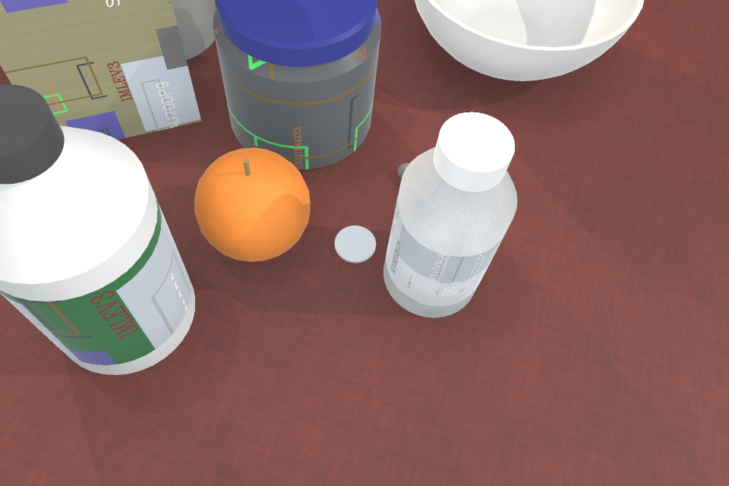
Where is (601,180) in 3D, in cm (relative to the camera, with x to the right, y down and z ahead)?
(14.7, -3.9, 37.5)

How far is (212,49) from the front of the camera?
1.342 ft

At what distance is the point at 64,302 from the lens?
22.2 cm

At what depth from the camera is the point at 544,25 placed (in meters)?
0.436

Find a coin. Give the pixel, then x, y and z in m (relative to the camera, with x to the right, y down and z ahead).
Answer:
(355,244), at (-0.005, 0.001, 0.338)

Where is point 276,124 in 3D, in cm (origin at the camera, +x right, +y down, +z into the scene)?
(-4.8, -6.3, 32.4)

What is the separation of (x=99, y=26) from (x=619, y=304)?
30.7cm

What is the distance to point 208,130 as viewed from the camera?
0.374m

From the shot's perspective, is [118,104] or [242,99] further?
[118,104]

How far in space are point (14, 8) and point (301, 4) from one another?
0.131 meters

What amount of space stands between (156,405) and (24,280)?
10.6 cm

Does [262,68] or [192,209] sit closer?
[262,68]

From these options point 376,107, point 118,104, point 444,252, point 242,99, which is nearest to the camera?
point 444,252

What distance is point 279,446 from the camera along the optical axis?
283 mm

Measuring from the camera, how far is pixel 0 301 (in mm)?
310

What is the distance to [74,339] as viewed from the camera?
25.3 centimetres

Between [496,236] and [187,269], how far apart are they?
0.168 metres

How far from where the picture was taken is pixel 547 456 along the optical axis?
0.289m
